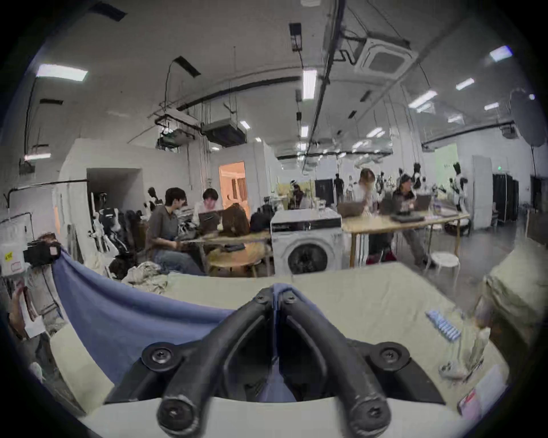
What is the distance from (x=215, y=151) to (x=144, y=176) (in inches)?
111.30

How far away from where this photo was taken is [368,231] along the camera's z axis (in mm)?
1180

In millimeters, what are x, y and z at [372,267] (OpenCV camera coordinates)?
(631, 313, 894)

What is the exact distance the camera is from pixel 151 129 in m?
3.79

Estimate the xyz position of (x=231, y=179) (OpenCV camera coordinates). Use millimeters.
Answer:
(-1615, -1503, 5913)

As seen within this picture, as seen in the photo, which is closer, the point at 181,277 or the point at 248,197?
the point at 181,277

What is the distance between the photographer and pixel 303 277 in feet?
3.05

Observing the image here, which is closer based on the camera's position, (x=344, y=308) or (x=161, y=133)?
(x=344, y=308)

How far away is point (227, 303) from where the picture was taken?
740 millimetres

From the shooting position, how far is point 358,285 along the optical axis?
75.3cm

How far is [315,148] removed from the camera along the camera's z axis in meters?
6.04

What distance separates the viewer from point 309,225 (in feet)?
4.16

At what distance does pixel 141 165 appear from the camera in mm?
3585

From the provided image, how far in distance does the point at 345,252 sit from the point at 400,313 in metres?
0.85

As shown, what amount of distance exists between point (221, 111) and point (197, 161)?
2057mm

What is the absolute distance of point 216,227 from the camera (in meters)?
1.53

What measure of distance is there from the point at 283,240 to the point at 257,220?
12.93 inches

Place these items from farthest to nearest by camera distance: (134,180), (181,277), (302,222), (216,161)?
1. (216,161)
2. (134,180)
3. (302,222)
4. (181,277)

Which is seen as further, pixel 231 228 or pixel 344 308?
pixel 231 228

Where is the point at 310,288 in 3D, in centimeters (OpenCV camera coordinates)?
(19.7, 37.1, 81.2)

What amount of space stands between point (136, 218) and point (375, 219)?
520.4cm

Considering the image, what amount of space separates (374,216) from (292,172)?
511.6 cm

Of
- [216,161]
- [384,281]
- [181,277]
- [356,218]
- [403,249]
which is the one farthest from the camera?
[216,161]
